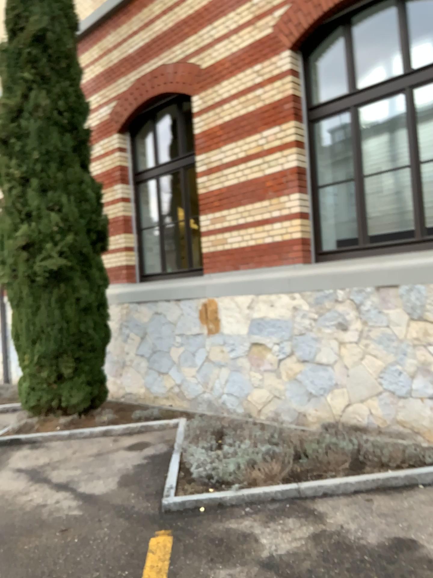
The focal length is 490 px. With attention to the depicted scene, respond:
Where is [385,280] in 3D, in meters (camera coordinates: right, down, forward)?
(1.59, -0.03, 4.53)

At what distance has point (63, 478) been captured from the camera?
4395 mm

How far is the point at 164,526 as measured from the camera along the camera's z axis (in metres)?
3.28

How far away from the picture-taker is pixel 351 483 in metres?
3.56

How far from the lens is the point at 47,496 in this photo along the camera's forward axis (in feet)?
13.1

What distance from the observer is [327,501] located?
341 cm

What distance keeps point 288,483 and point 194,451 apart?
34.6 inches

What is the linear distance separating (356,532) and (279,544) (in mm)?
473

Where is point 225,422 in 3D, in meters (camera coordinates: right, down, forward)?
(0.10, 1.35, 4.70)

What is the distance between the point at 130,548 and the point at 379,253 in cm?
354

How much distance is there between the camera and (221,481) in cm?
369

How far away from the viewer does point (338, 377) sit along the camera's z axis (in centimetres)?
487

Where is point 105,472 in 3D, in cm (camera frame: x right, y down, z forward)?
(-100, 173, 445)

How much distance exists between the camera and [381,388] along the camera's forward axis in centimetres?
456

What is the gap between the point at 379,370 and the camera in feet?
15.0
